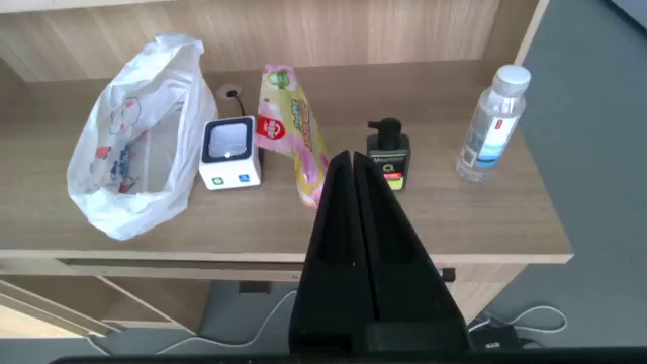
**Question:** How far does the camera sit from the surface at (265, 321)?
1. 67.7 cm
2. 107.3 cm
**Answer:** 2

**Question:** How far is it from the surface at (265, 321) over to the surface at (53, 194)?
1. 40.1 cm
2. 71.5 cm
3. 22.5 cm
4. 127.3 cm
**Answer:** 2

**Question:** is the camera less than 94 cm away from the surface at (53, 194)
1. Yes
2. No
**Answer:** 1

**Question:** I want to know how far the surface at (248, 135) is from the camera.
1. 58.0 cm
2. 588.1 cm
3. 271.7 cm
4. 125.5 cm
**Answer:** 1

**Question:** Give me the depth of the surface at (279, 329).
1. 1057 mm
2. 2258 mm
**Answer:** 1

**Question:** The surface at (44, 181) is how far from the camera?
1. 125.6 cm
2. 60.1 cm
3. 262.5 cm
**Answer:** 2

